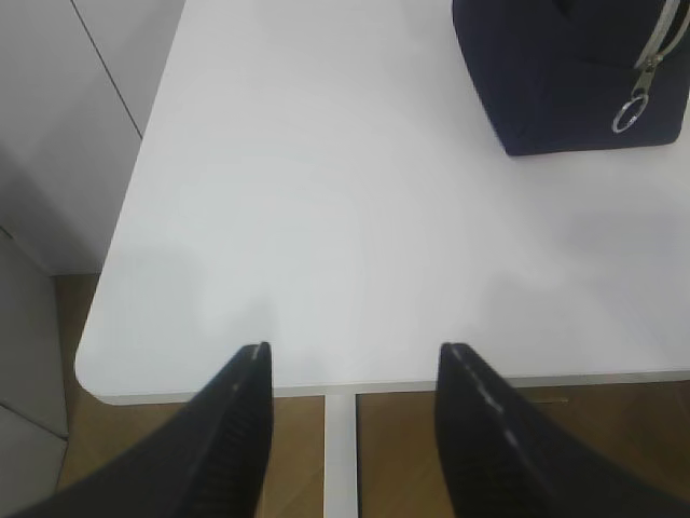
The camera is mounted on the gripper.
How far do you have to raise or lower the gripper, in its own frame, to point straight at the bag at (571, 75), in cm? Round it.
Up: 5 cm

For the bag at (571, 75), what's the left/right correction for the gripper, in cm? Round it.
Right: 14 cm

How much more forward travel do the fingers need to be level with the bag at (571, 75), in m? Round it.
0.25 m

